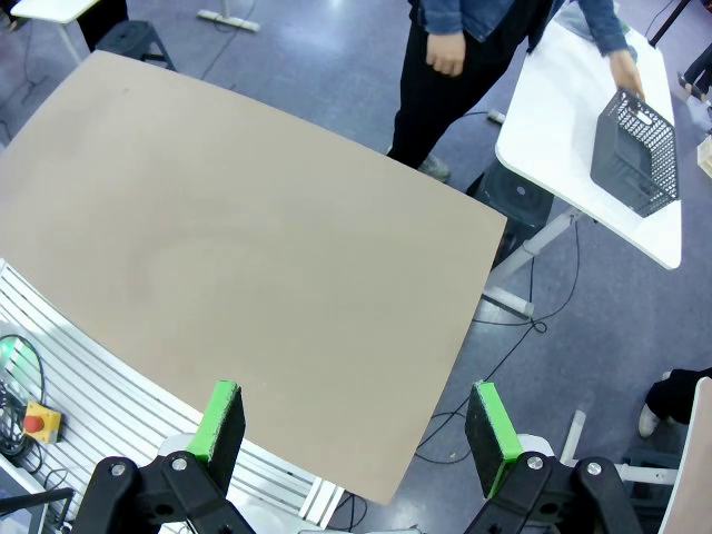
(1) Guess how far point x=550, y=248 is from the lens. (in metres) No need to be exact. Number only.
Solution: 1.79
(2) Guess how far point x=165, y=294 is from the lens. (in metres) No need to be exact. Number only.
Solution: 0.66
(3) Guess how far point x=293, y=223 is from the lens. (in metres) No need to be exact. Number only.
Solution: 0.73
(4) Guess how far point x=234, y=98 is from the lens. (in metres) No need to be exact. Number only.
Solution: 0.82
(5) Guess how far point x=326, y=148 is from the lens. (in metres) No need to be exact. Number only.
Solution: 0.79
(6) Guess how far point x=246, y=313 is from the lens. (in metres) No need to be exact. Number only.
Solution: 0.67
